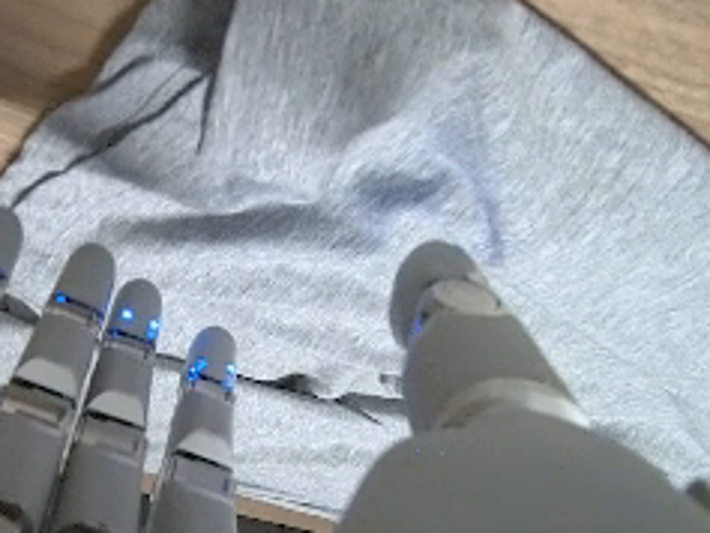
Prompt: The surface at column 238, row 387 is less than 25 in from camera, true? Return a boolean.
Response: True

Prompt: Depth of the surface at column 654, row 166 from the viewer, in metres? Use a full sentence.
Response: The estimated depth of the surface at column 654, row 166 from the camera is 0.199 m.

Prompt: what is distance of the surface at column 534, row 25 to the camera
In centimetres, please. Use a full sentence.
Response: Relative to the camera, the surface at column 534, row 25 sits at a depth of 16.8 cm.

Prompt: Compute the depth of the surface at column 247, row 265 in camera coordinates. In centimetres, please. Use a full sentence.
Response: Seen from the camera, the surface at column 247, row 265 lies at a depth of 23.8 cm.

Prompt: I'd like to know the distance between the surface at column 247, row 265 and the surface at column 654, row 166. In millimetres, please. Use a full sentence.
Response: A string stretched from the surface at column 247, row 265 to the surface at column 654, row 166 would measure 116 mm.

